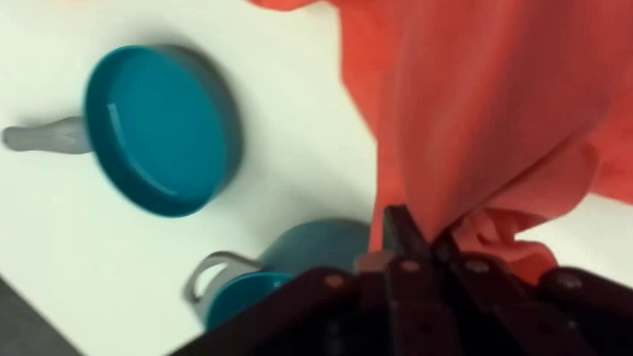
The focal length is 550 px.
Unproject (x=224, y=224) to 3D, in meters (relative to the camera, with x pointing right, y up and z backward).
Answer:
(-0.065, -0.033, -0.388)

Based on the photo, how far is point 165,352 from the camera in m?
0.46

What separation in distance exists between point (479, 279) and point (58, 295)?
18.60 inches

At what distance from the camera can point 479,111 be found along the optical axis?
0.14 m

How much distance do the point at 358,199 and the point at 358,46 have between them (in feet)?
0.31

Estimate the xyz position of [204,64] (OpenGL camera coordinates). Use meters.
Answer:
(-0.071, 0.072, -0.347)

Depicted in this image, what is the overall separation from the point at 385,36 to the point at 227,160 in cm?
12.5

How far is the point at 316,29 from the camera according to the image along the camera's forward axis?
1.013 feet

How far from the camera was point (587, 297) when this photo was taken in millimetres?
115

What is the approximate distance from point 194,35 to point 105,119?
0.305 ft

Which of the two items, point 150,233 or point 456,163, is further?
point 150,233

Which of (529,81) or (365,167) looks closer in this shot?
(529,81)

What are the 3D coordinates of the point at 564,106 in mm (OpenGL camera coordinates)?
(66, 19, -147)

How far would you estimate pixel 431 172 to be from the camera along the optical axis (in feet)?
0.48

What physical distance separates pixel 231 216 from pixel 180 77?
10.0cm

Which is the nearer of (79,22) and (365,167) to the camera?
(365,167)

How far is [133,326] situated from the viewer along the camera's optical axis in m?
0.47

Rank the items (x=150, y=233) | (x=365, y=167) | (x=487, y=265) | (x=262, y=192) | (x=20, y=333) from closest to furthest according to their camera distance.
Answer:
(x=487, y=265) → (x=365, y=167) → (x=262, y=192) → (x=150, y=233) → (x=20, y=333)

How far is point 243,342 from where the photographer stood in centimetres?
10.0

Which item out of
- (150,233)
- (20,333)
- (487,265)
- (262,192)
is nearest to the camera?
(487,265)

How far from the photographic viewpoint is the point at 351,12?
0.928 ft

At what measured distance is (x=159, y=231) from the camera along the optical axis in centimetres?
41.7

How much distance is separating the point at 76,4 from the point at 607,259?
36.4 cm
